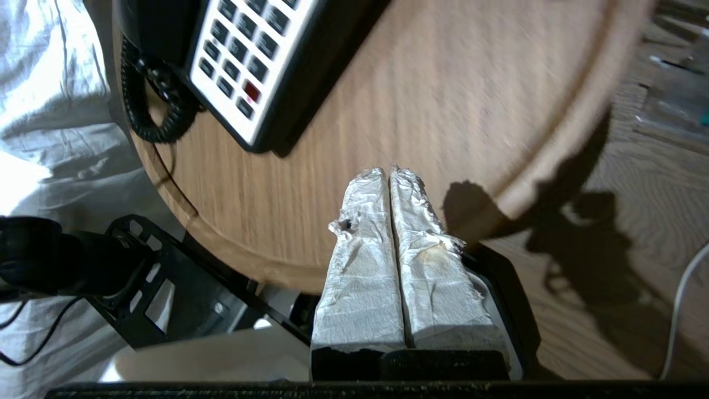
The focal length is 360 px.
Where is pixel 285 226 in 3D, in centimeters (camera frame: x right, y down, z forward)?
(-5.3, 1.9, 26.6)

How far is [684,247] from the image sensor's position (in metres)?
0.62

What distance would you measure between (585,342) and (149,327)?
2.640 feet

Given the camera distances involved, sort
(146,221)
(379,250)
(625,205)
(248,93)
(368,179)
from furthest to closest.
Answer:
1. (625,205)
2. (146,221)
3. (248,93)
4. (368,179)
5. (379,250)

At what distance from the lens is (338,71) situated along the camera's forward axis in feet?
0.76

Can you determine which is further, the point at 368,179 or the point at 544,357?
the point at 544,357

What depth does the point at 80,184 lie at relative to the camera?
20.66 inches

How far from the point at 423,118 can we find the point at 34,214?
1.965 feet

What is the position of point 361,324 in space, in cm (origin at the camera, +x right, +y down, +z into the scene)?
(0.1, 2.5, 7.1)

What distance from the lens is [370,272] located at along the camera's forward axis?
8.1 centimetres

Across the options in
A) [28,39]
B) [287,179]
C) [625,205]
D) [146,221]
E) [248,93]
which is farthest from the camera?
[625,205]

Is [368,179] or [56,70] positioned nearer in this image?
[368,179]

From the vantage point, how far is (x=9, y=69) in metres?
0.40

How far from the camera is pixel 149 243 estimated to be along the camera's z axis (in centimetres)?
54.1

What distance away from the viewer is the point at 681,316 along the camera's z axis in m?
0.64

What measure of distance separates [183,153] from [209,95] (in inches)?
3.57

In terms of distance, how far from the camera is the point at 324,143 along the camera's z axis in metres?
0.24

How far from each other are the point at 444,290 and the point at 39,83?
547 millimetres

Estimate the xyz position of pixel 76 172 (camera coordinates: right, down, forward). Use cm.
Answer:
(-40.3, -4.3, 50.6)

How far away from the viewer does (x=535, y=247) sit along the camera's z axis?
2.437ft

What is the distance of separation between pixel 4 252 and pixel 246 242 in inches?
11.96

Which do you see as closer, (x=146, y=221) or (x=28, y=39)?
(x=28, y=39)

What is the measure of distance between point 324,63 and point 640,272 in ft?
2.44
